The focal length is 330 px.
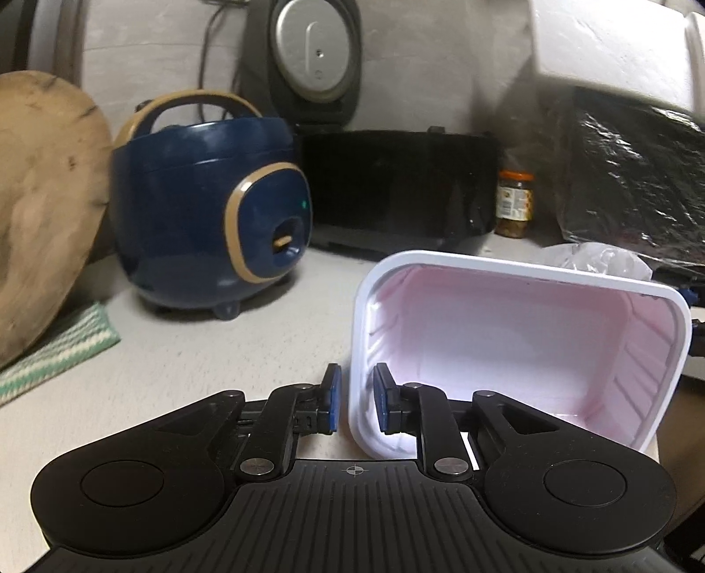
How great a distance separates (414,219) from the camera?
0.379 metres

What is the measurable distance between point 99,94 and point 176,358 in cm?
36.3

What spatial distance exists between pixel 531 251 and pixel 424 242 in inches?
8.57

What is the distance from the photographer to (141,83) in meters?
0.326

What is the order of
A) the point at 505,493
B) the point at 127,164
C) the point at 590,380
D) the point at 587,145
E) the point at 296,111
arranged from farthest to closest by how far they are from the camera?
1. the point at 296,111
2. the point at 587,145
3. the point at 127,164
4. the point at 590,380
5. the point at 505,493

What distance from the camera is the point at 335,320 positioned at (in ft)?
1.018

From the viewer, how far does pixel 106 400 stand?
0.200m

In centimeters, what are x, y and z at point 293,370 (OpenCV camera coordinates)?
(-4.5, 6.3, 24.6)

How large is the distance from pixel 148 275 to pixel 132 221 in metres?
0.053

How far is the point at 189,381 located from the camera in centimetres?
23.1

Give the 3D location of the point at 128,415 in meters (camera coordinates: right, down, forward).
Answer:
(-0.164, 0.093, 0.190)

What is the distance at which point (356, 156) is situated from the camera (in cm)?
38.1

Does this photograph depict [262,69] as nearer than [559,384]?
No

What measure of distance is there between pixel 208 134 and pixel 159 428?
0.232m

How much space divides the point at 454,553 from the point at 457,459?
26 millimetres

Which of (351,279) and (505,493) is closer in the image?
(505,493)

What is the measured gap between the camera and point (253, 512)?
48mm

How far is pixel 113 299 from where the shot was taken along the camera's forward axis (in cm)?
35.7

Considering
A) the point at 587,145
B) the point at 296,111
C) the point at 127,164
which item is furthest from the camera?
the point at 296,111

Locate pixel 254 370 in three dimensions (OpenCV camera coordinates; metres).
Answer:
(-0.075, 0.064, 0.244)

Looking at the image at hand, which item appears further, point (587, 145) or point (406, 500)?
point (587, 145)

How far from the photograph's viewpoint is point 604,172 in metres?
0.353

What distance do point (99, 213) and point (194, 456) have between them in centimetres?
33.9
